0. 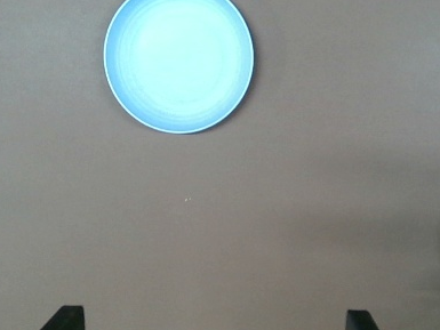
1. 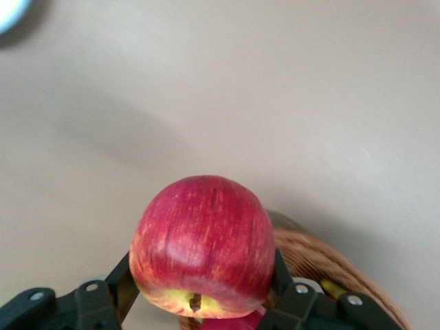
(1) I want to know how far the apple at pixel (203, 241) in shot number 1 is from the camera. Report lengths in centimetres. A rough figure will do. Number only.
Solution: 11
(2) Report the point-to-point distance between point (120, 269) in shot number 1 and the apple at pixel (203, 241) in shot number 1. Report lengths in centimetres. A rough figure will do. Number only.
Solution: 5
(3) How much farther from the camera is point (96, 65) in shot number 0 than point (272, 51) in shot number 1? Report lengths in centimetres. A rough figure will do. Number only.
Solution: 28
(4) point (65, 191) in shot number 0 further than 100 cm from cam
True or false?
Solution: False
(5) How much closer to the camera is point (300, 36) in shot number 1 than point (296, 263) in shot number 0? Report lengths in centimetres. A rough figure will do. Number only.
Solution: 31
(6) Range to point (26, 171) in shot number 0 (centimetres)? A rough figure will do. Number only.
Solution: 65
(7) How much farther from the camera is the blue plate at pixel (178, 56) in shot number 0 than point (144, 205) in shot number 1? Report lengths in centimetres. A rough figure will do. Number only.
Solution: 21
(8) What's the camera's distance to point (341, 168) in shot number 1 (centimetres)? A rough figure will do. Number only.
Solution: 36
